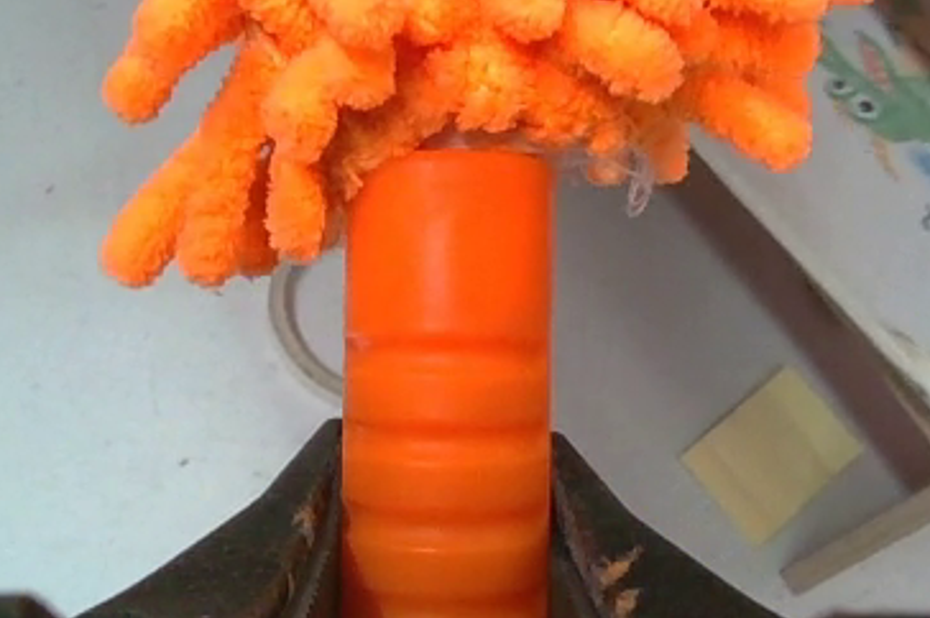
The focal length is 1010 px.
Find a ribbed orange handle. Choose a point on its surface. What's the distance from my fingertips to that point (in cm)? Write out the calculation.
Where the fingertips would meet: pixel (451, 445), depth ≈ 14.9 cm
Ribbed orange handle: pixel (445, 570), depth ≈ 10.5 cm
Forward = object depth − fingertip depth = 10.5 − 14.9 = -4.4 cm
Right of the fingertips ≈ 0.0 cm
Down from the fingertips ≈ 0.8 cm
Straight-line distance = √(forward² + right² + down²) = √((-4.4)² + 0.0² + 0.8²) = 4.5 cm
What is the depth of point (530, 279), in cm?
11.1
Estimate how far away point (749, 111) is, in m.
0.114
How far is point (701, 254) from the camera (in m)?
0.510
